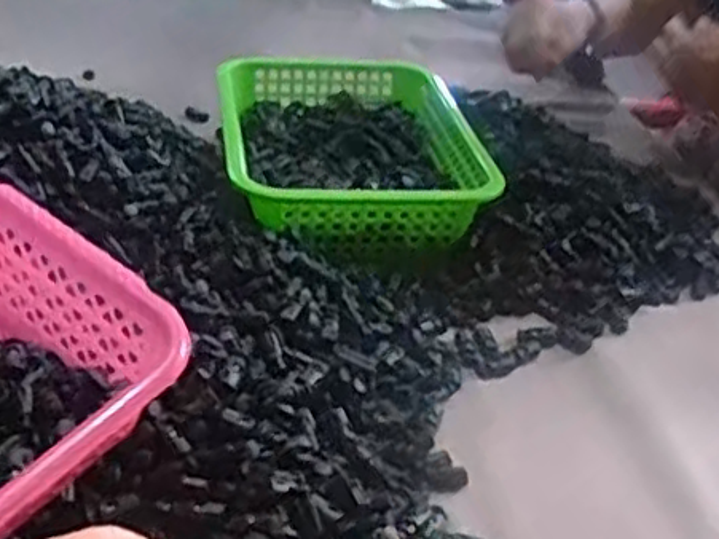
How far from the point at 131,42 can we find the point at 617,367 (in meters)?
0.895

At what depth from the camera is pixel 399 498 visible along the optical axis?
1.759 ft

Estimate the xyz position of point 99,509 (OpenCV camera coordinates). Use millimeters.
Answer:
(-136, 125, 488)

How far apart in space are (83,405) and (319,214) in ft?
0.985

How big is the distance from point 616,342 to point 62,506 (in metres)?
0.423

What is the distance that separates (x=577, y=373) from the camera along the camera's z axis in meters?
0.685

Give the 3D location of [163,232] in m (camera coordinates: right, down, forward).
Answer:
(-0.144, -0.027, 0.684)

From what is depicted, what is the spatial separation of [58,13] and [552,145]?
2.650 ft

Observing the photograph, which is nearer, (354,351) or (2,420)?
(2,420)

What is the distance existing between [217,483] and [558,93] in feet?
2.672

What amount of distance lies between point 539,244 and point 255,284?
0.260 metres

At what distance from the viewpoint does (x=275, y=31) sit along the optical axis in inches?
53.81

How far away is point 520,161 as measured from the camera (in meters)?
0.861

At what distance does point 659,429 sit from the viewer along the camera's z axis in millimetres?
645

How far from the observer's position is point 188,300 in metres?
0.630

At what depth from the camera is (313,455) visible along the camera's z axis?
0.540 metres

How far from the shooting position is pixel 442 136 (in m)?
0.900

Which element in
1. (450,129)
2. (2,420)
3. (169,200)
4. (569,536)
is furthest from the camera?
(450,129)

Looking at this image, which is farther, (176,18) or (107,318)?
(176,18)

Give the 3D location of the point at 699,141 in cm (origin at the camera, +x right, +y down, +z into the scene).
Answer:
(40.0, -15.1, 111.6)

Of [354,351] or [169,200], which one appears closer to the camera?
[354,351]

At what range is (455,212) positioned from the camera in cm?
76.2

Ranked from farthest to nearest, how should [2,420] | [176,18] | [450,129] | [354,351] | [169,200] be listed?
[176,18] → [450,129] → [169,200] → [354,351] → [2,420]
